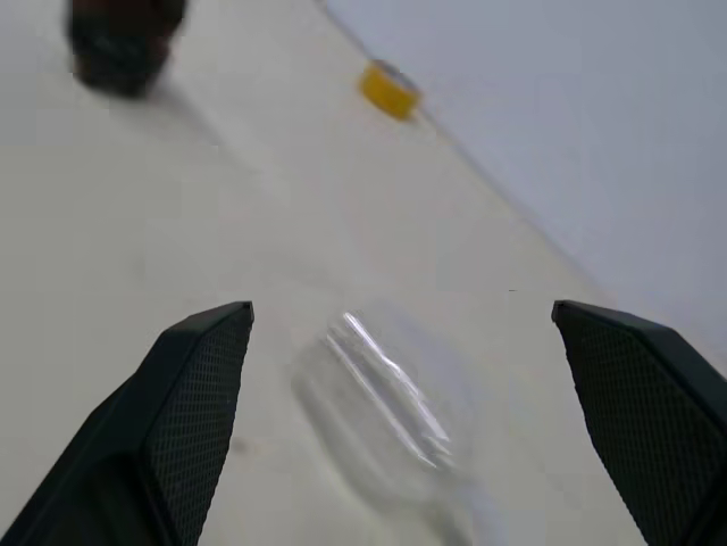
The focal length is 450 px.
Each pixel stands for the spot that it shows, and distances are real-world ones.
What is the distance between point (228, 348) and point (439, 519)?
180 mm

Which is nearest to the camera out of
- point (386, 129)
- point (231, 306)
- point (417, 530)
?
point (231, 306)

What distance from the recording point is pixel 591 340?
86 millimetres

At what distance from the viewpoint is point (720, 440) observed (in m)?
0.058

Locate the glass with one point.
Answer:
(386,416)

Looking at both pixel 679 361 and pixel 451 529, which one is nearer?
pixel 679 361

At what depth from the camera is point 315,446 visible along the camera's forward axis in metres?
0.210

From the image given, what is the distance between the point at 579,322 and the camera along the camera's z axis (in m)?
0.091

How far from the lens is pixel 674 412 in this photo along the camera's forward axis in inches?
2.59

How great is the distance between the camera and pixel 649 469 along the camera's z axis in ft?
0.233

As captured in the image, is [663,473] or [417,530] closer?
[663,473]

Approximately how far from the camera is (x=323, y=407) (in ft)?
0.746

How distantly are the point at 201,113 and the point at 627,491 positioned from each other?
359 millimetres

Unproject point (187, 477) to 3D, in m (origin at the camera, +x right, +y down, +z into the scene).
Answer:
(-0.026, 0.031, 0.068)

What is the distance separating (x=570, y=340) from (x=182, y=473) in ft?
0.260

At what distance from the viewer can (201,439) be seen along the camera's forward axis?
0.241ft

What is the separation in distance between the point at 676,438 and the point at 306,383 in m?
0.185

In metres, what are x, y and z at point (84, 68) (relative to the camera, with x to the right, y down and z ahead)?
(-0.173, -0.129, 0.281)
